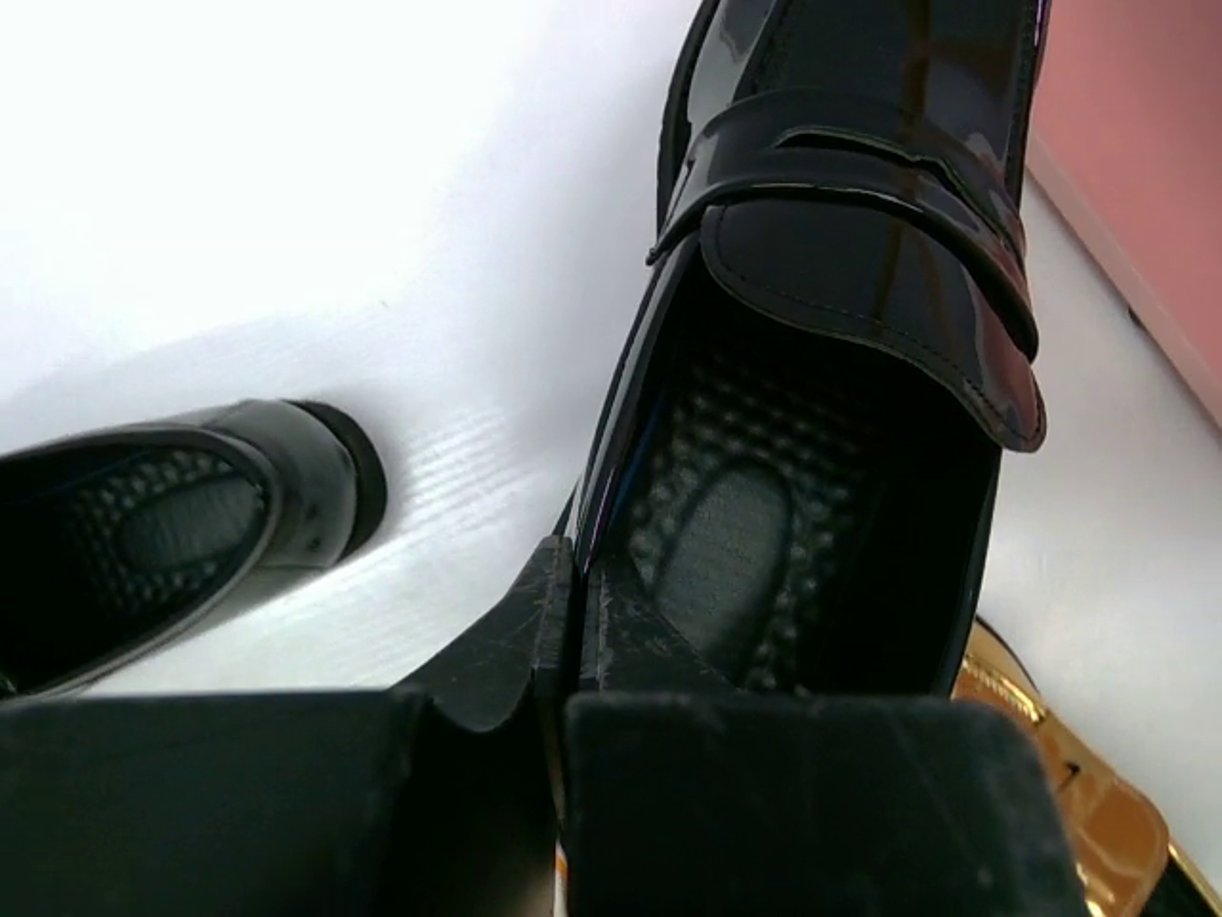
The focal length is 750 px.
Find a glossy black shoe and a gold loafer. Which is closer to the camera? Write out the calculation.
Glossy black shoe: at (138, 524), depth ≈ 28.4 cm
Gold loafer: at (1135, 870), depth ≈ 25.7 cm
Compare the depths: 25.7 < 28.4
Answer: gold loafer
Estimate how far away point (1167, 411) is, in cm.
34.4
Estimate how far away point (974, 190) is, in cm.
14.6
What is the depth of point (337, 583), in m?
0.322
